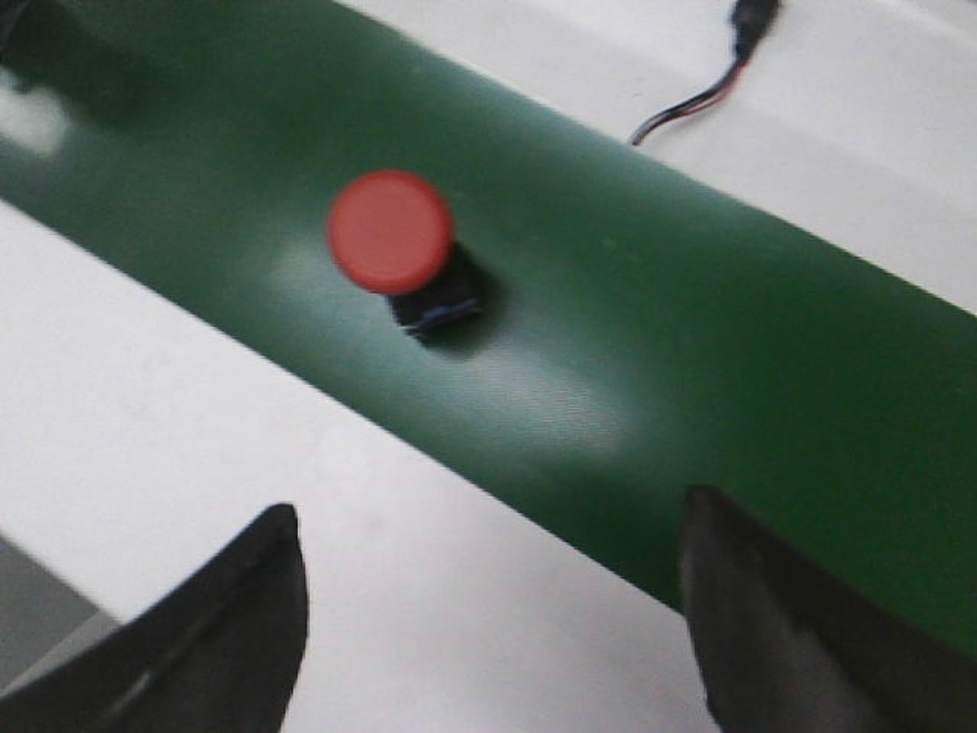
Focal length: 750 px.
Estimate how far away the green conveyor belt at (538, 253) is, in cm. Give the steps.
True size ≈ 13.9 cm
Opposite edges: (439, 459), (596, 136)
Apparent size = √((596 − 439)² + (459 − 136)²) = 359 px
Distance from the camera = focal length × true size / apparent size = 750 × 13.9 / 359 = 29.0 cm
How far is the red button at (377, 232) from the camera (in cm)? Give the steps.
True size ≈ 3.5 cm
Opposite edges: (327, 232), (452, 232)
Apparent size = 452 − 327 = 125 px
Distance from the camera = focal length × true size / apparent size = 750 × 3.5 / 125 = 21.0 cm
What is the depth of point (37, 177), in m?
0.320
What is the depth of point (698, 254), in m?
0.285
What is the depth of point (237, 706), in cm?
8.6
